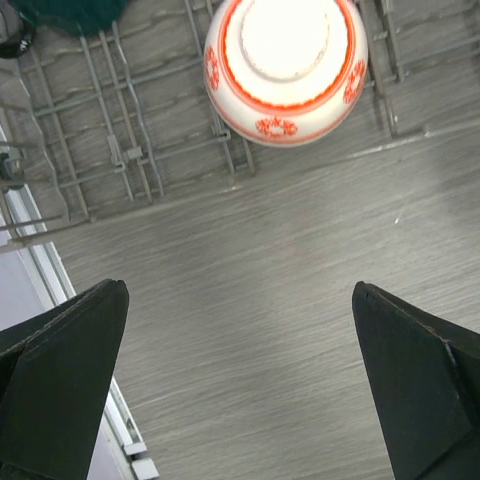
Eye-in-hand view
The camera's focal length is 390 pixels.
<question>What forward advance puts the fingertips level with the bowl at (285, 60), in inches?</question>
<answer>Roughly 5.3 inches.</answer>
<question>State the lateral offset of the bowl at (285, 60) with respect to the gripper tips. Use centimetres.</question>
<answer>Something like 2.6 centimetres to the right.</answer>
